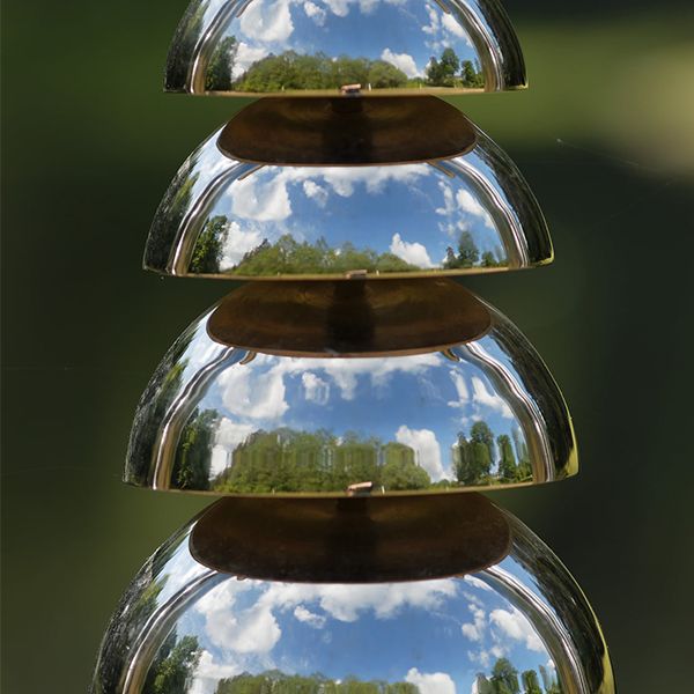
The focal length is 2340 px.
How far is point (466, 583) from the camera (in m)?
0.521
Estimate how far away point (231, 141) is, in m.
0.537
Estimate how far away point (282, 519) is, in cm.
53.7
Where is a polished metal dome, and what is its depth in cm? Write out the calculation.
Pixel: (351, 397)
Endpoints: (142, 400), (559, 393)
Apparent size = sqrt((559 - 142)**2 + (400 - 393)**2) = 417 px
Physical size ~ 9.2 cm
Distance = focal length * physical size / apparent size = 2340 * 9.2 / 417 = 51.6 cm
